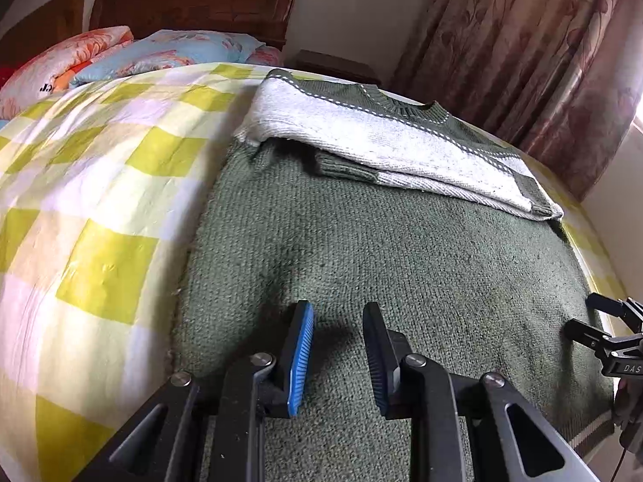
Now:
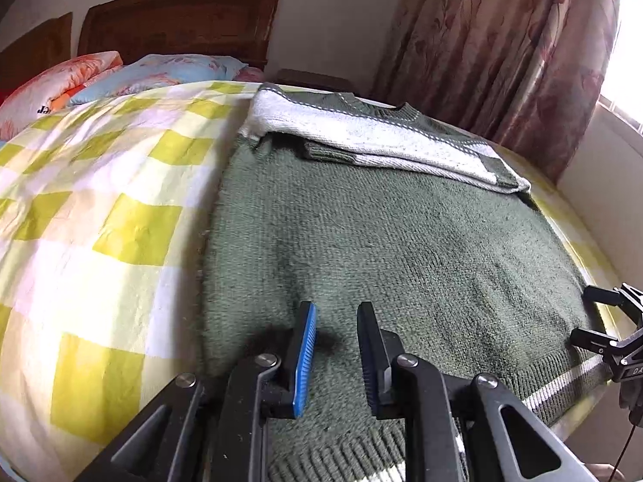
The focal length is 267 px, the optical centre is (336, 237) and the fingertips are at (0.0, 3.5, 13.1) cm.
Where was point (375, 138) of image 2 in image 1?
[402, 148]
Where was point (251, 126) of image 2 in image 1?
[249, 128]
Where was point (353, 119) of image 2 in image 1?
[376, 120]
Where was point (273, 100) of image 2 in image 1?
[281, 92]
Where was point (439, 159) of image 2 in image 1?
[475, 182]
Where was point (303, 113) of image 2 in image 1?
[317, 112]
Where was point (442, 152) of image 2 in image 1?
[476, 169]
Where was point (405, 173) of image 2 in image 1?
[434, 196]
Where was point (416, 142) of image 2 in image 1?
[448, 155]
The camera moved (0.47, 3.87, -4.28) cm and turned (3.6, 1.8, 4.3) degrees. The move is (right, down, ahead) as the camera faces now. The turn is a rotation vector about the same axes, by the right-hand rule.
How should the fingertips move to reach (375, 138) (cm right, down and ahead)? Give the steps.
Match in image 1: (402, 148)
Lens distortion: small
With the camera's turn undone = (402, 148) rotated by (-3.6, -1.8, -4.3) degrees = (386, 163)
Parallax in y = 163 - 138 = 25 px
Pixels from centre = 163 - 237 = -74 px
Depth = (focal length * move down - pixels from centre * move ahead) / parallax = (267 * 3.87 - (-74) * (-4.28)) / 25 = (1033.29 - 316.72) / 25 = 716.57 / 25 = 28.7 cm
Right of the camera: about 4.5 cm
Down from the camera: about -11.4 cm
From the fingertips = (right, down, depth) - fingertips = (4.5, -11.4, 28.7) - (0.0, 3.5, 13.1) = (4.5, -14.9, 15.6) cm
Is that point where the fingertips would close? no
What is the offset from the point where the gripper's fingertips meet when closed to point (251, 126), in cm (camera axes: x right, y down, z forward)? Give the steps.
Match in image 1: (249, 128)
Lens distortion: too large to triangulate
Depth: about 22.4 cm
Right of the camera: about -8.0 cm
Down from the camera: about -10.4 cm
From the fingertips = (right, down, depth) - fingertips = (-8.0, -10.4, 22.4) - (0.0, 3.5, 13.1) = (-8.0, -13.9, 9.3) cm
Is that point where the fingertips would close? no
